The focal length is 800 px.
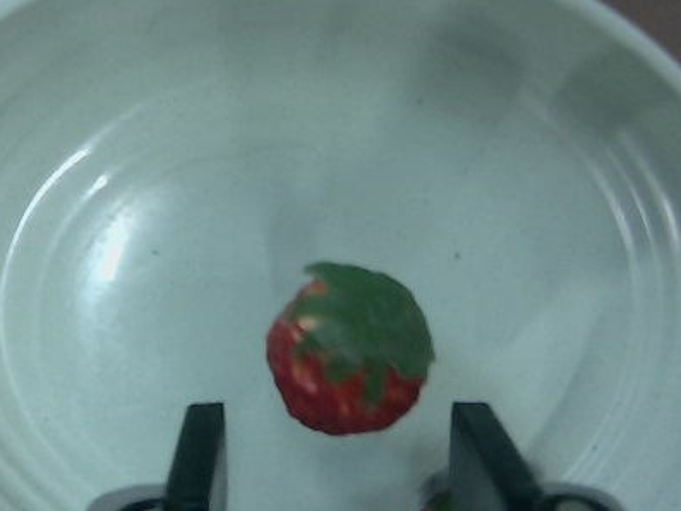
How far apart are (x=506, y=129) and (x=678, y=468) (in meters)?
0.089

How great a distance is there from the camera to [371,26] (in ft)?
0.458

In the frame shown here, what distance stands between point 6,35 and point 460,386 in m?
0.122

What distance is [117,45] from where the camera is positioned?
0.136m

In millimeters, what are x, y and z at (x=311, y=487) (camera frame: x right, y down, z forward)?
(-7, 58, 201)

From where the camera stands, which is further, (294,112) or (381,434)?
(381,434)

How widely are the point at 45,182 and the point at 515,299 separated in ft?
0.332

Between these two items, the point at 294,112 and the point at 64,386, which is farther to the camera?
the point at 64,386

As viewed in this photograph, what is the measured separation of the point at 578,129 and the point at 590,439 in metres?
0.079

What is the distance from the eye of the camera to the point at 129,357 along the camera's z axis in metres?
0.180

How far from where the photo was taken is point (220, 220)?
165mm

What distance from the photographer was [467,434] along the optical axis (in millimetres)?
149

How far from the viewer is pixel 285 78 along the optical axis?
0.148 metres

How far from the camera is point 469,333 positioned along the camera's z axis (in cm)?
18.1

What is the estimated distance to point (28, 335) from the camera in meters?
0.174

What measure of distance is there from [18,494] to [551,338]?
5.19 inches

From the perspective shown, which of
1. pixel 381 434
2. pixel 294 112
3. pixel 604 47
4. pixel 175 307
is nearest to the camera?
pixel 604 47

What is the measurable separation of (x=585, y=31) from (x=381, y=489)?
12.1 cm

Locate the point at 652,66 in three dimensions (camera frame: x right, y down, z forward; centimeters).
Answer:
(5.0, -3.0, 13.2)

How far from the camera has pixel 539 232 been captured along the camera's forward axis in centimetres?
16.9

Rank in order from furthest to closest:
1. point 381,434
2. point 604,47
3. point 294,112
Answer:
1. point 381,434
2. point 294,112
3. point 604,47

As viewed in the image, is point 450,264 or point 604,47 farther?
point 450,264

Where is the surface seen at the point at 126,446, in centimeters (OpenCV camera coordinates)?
(-5.2, 4.6, 19.2)
